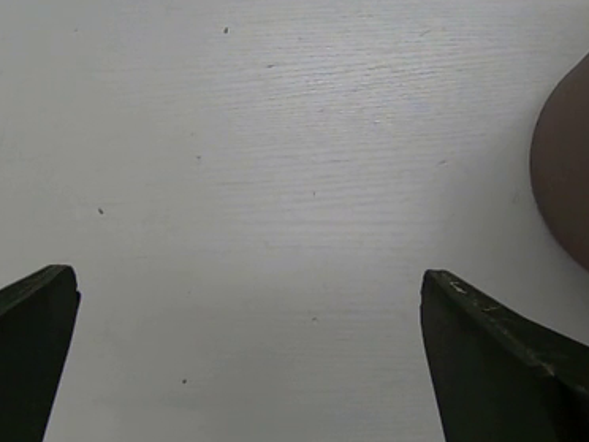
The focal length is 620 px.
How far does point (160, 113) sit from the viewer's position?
396 mm

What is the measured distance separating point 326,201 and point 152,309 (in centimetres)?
12.9

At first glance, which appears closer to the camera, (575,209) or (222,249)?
(575,209)

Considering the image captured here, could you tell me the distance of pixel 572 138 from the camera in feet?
1.009

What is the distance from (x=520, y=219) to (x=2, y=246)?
1.076 ft

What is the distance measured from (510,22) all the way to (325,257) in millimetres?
185

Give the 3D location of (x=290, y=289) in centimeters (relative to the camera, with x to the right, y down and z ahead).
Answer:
(-0.3, 4.2, 38.7)

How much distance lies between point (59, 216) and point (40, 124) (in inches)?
2.45

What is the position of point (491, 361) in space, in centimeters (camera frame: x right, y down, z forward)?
(3.2, 2.3, 10.4)

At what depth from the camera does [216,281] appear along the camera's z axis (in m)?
0.389

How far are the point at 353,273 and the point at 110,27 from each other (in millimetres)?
224

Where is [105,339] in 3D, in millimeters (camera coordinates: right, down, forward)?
(-120, 75, 390)

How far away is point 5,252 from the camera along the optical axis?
39.7 cm

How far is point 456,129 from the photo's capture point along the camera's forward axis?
1.267ft

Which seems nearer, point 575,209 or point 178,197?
point 575,209

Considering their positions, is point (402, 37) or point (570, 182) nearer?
point (570, 182)

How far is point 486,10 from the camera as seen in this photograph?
38.9cm

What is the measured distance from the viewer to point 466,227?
1.257 feet

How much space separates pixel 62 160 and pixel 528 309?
1.003 ft

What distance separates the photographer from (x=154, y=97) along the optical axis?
0.396 m

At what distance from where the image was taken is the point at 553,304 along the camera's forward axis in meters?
0.378
